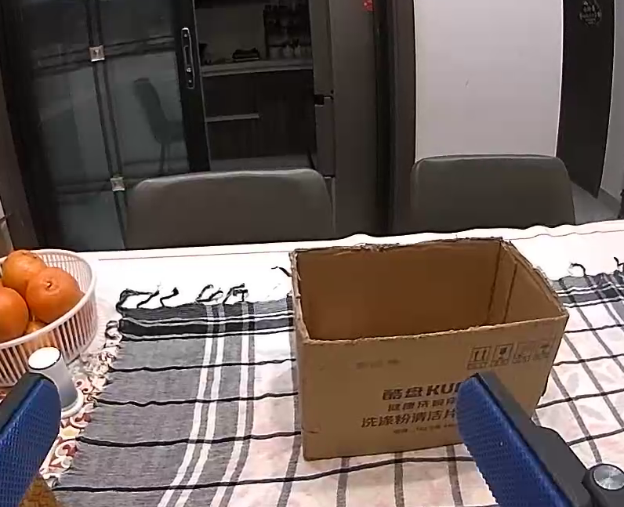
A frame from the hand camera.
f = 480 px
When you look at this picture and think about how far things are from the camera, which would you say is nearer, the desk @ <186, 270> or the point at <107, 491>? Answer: The point at <107, 491>.
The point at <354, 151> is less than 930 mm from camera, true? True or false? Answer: False.
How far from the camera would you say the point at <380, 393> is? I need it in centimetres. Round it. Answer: 39 cm.
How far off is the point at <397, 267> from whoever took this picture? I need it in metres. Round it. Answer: 0.50 m.
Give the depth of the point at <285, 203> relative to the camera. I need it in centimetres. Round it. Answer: 85 cm.
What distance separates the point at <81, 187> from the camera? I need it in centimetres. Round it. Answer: 173 cm.
